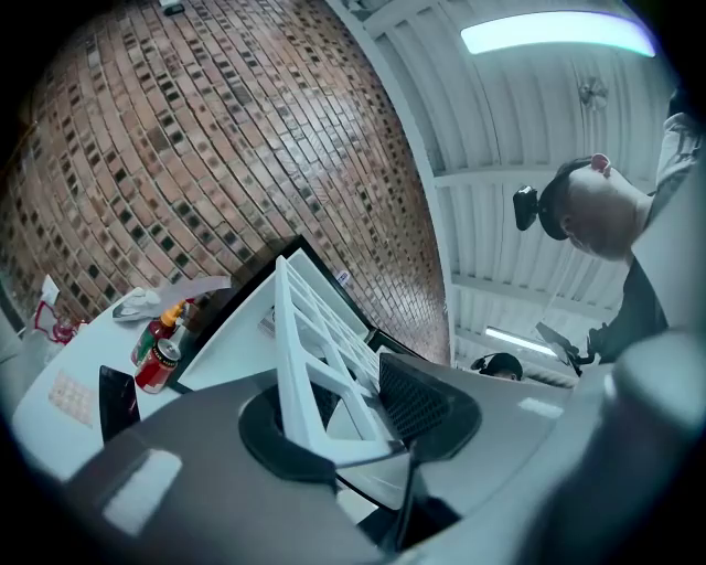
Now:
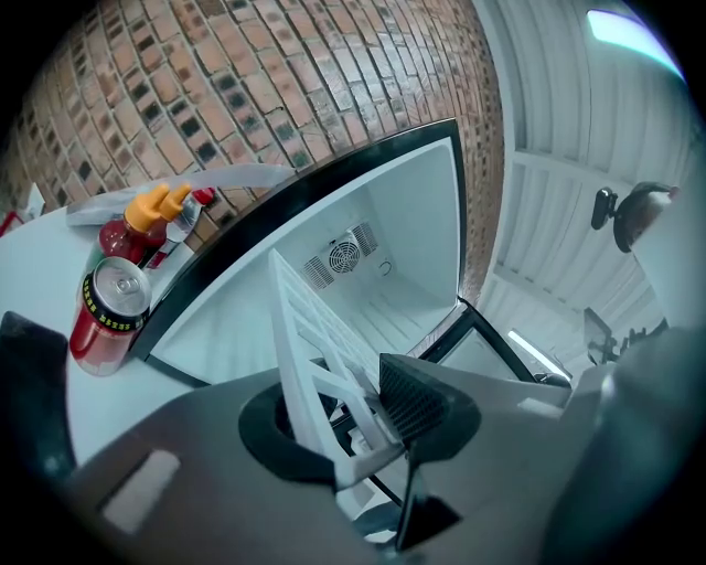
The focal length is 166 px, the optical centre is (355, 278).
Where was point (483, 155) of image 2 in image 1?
[398, 196]
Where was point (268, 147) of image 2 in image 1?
[221, 250]
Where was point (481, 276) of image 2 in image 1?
[439, 290]
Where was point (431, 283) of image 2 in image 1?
[347, 319]
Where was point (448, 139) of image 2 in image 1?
[299, 250]
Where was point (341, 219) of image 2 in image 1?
[274, 291]
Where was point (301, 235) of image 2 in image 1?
[251, 307]
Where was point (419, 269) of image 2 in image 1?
[337, 312]
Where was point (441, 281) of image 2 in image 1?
[349, 318]
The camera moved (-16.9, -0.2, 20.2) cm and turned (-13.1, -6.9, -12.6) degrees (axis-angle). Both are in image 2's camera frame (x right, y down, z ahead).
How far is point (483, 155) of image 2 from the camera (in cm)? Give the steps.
Same point in image 1: (398, 196)
Lens distortion: too large to triangulate
Depth by eye ≈ 68.2 cm
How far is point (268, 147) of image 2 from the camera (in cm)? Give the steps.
Same point in image 1: (221, 250)
Lens distortion: too large to triangulate
Depth by eye ≈ 31.0 cm
